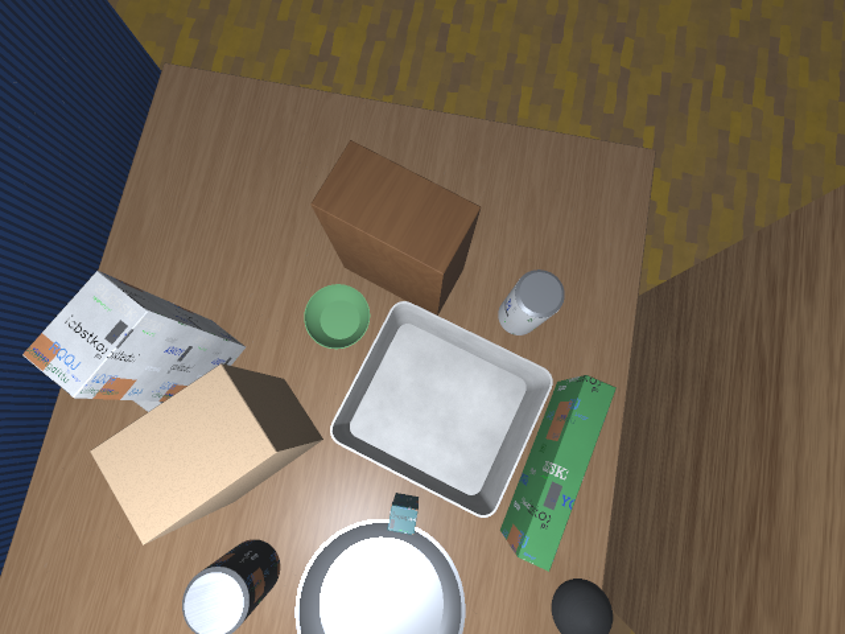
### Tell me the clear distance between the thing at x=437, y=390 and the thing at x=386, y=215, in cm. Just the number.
2.1

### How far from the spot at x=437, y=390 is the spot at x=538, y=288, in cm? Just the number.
19.6

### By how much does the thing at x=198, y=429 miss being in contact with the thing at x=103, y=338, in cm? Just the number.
3.5

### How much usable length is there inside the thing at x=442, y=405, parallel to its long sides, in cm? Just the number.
18.2

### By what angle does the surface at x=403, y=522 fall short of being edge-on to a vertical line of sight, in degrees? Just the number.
90

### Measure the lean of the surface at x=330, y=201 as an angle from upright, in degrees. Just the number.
90

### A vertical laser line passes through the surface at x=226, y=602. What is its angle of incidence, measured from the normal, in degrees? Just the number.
0

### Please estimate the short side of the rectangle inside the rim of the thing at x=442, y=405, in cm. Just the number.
15.9

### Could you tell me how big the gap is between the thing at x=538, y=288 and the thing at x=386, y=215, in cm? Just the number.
6.6

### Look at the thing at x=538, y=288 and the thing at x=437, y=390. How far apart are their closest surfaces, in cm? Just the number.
4.4

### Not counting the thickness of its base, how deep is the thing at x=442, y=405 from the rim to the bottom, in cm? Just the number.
12.8

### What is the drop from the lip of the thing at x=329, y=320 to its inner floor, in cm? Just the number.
2.4

